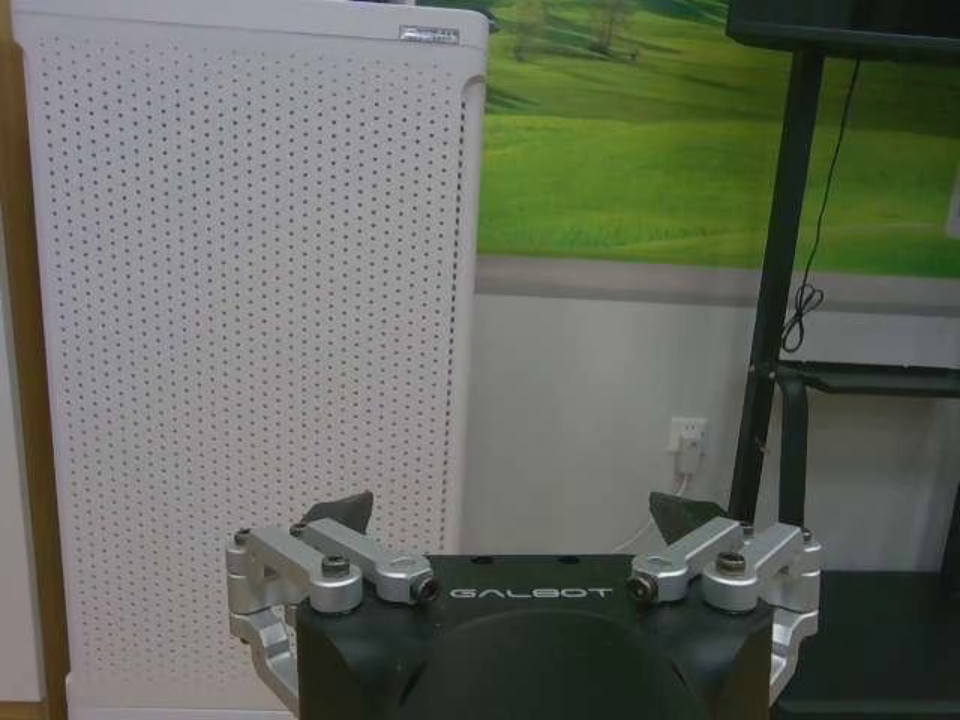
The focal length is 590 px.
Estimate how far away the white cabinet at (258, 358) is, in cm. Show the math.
True size ≈ 54.3 cm
Endpoints: (48, 358), (468, 358)
Size in the image = 468 − 48 = 420 px
Distance = focal length × true size / size in the image = 590 × 54.3 / 420 = 76.3 cm
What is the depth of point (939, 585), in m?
1.346
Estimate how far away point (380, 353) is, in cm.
77.1
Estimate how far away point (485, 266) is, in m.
1.261
